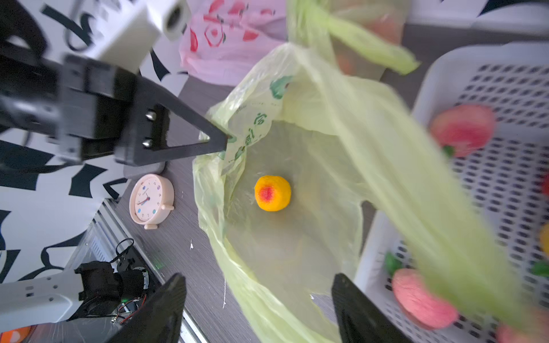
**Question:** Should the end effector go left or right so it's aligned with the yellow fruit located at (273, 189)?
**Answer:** Right

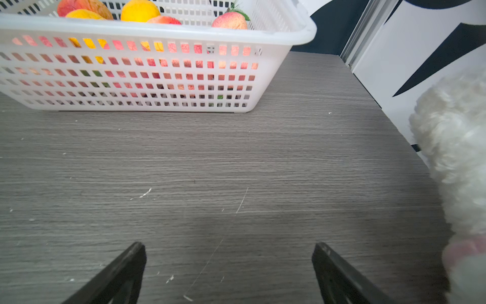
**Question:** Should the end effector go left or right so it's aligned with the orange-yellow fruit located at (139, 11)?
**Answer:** Left

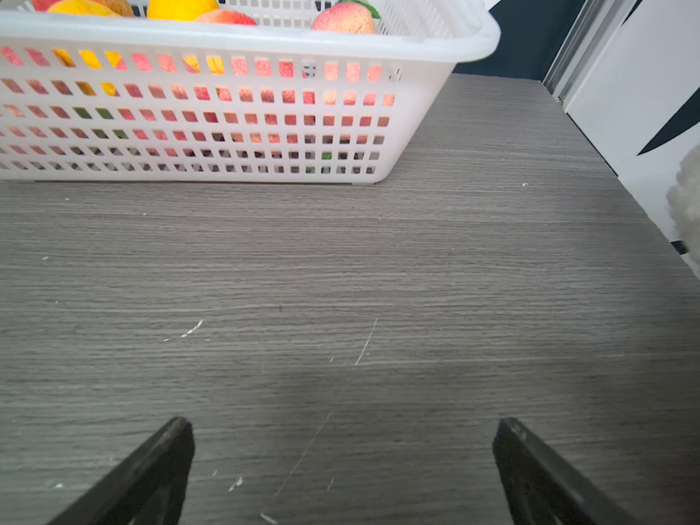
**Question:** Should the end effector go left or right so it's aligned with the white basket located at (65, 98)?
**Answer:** Left

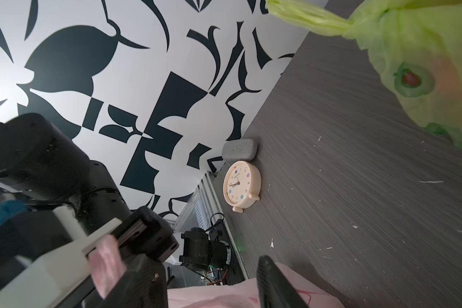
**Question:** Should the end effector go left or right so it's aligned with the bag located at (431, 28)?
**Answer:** Right

